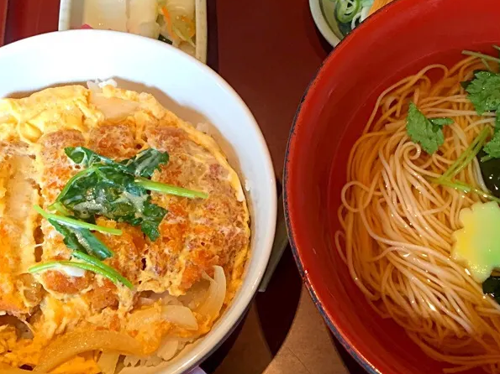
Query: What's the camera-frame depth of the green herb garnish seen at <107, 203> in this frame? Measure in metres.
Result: It's about 0.304m away.
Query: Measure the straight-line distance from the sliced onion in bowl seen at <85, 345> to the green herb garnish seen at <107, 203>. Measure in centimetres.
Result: Roughly 6.1cm in a straight line.
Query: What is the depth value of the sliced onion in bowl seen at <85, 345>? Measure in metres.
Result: Looks like 0.298m.
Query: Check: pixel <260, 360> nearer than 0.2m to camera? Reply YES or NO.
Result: NO.
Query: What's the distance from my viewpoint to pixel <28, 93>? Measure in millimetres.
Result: It's roughly 342mm from the lens.
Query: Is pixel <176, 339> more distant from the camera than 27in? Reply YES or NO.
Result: NO.
